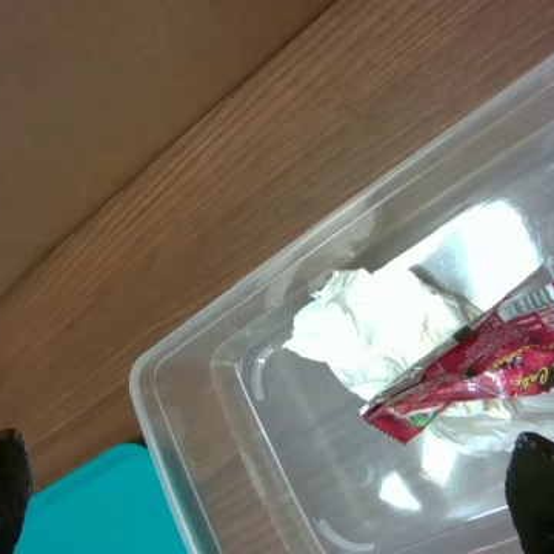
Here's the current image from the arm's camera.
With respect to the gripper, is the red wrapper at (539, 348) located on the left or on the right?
right
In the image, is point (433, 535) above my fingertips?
no
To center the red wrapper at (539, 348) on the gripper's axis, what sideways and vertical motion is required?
135 mm to the right, 65 mm down
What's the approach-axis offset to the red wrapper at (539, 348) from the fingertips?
139 mm
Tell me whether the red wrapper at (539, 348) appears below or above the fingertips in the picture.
above
